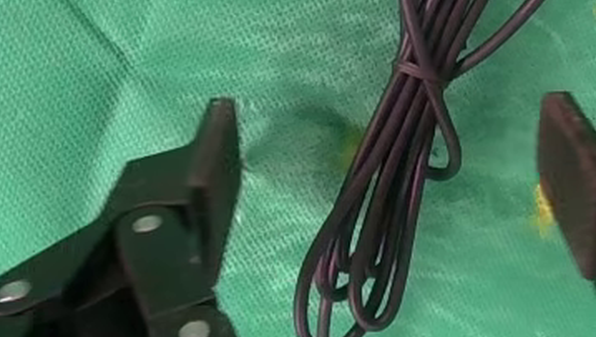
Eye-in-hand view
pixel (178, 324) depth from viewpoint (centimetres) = 9.3
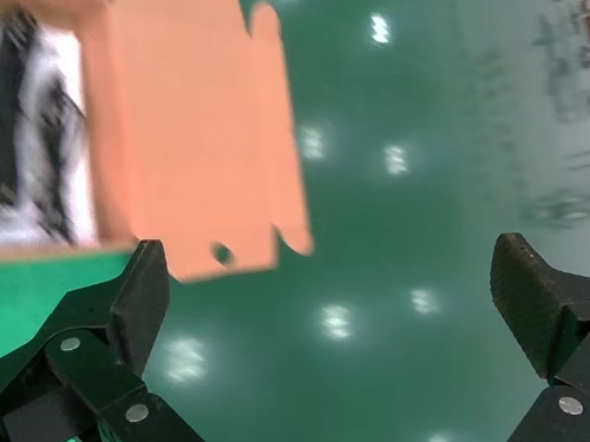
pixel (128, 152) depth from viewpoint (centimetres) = 47.4
